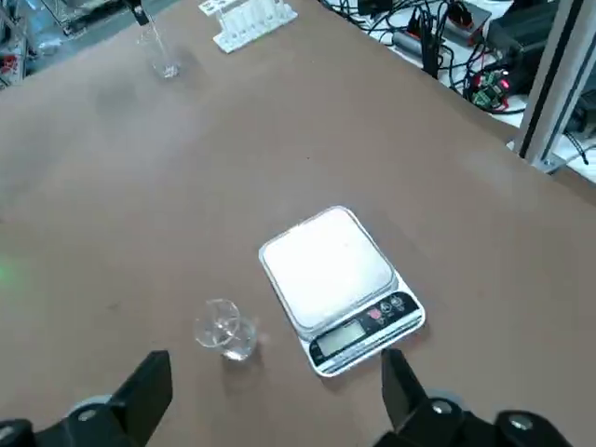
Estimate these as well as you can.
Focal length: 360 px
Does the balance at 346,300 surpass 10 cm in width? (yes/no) yes
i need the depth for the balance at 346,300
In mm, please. 438
